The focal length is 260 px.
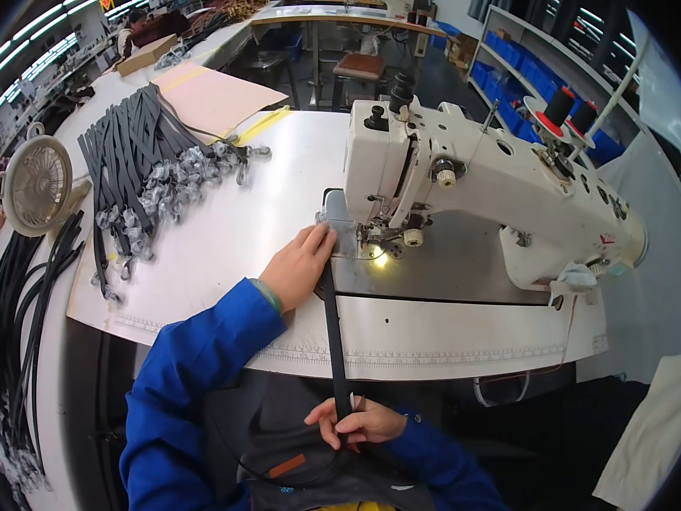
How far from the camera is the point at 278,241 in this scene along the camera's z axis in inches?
15.49

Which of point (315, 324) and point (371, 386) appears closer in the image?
point (315, 324)

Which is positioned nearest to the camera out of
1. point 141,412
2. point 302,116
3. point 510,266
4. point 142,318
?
point 141,412

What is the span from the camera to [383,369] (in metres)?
0.32

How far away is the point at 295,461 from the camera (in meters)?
0.32

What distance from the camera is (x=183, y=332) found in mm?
244

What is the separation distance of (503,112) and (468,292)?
208.8 cm

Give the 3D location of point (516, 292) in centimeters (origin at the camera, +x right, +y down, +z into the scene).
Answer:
(30.9, 6.1, 37.9)

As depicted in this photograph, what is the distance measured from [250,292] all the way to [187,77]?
0.87 m

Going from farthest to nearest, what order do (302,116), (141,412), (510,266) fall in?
(302,116)
(510,266)
(141,412)

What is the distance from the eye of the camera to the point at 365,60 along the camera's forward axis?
1.19 meters

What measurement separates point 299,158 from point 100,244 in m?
0.43

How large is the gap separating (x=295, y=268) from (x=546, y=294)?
46.0 cm

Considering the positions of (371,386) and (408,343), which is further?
(371,386)

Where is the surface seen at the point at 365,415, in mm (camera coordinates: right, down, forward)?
(32, 186, 262)

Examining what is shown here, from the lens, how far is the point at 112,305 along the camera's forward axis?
1.001 ft

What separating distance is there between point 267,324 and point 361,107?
25.5 cm

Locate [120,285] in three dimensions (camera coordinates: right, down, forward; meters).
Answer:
(-0.382, 0.047, 0.332)

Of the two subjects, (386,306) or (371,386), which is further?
(371,386)

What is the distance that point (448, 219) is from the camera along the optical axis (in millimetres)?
417

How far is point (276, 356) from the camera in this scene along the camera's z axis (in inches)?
12.42

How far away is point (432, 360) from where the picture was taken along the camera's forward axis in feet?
1.07

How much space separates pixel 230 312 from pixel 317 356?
0.413 ft
